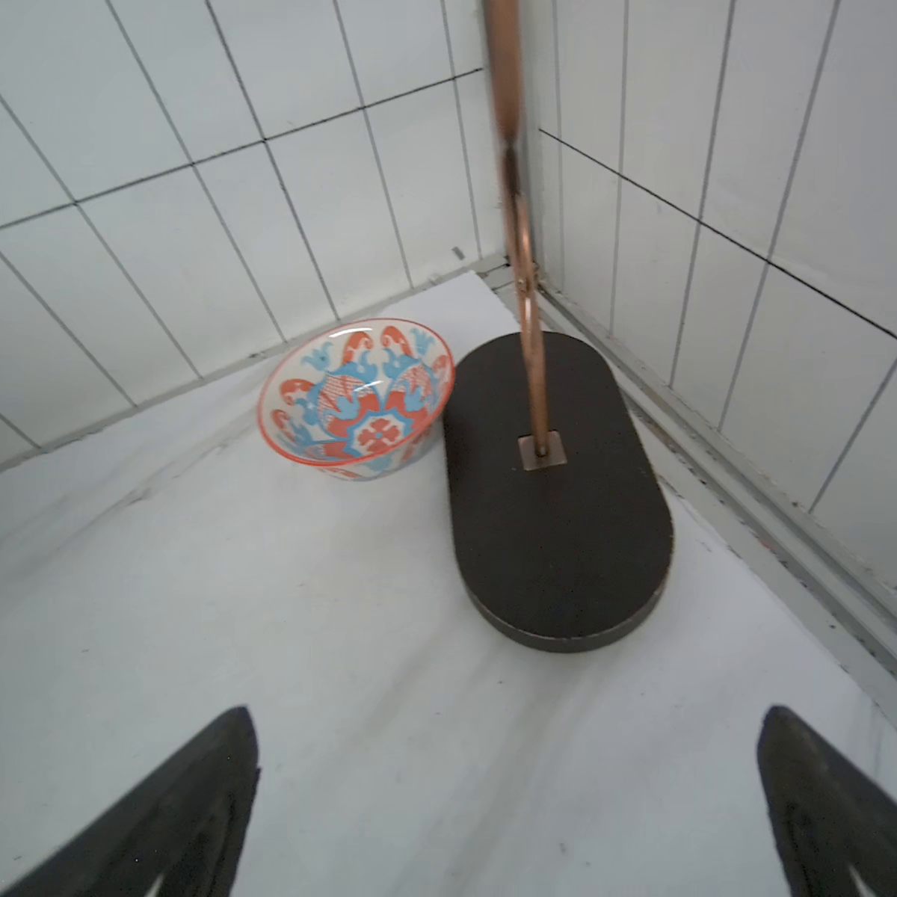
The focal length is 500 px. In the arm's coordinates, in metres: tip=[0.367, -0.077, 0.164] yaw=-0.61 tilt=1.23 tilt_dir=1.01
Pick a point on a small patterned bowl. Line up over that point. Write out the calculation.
Small patterned bowl: pixel (354, 397)
Spot straight below the gripper: (556, 855)
Error right in the picture ≈ -0.133 m
Error up in the picture ≈ 0.248 m
Picture right, in the arm's axes = (cos(yaw), sin(yaw)) = (cos(-0.61), sin(-0.61)) = (0.820, -0.573)
Picture up, in the arm's axes = (-sin(yaw), cos(yaw)) = (0.573, 0.820)
Move = error right * picture right + error up * picture up = -0.133 * (0.820, -0.573) + 0.248 * (0.573, 0.820) = (0.033, 0.280) m
Goal = tip + move = (0.367, -0.077) + (0.033, 0.280) = (0.400, 0.203) m
Length of the move = sqrt(0.033^2 + 0.280^2) = 0.282 m
Lined up before the move (within 0.02 m)? 0.282 >= 0.02, so no
